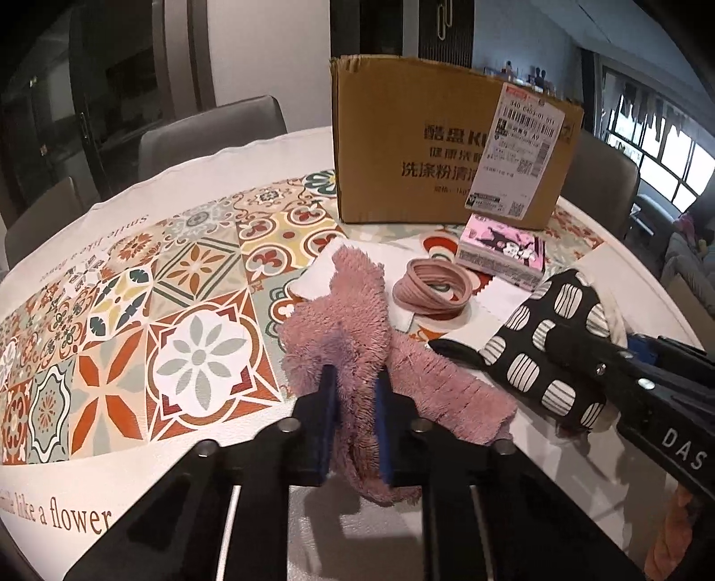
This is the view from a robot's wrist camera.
Find the distance between the fuzzy pink cloth seen at [353, 313] and the camera.
[1] 0.045 m [2] 0.077 m [3] 0.026 m [4] 0.133 m
4
Camera distance of the point at [200, 326]?
[1] 0.087 m [2] 0.168 m [3] 0.324 m [4] 0.626 m
2
Less than 0.067 m between the lens and the point at [559, 358]?
[1] No [2] Yes
1
What's the camera depth reading for the point at [373, 391]?
[1] 0.016 m [2] 0.058 m [3] 0.108 m [4] 0.031 m
3
the point at [460, 245] further from lens than the point at [357, 348]
[1] No [2] Yes
2
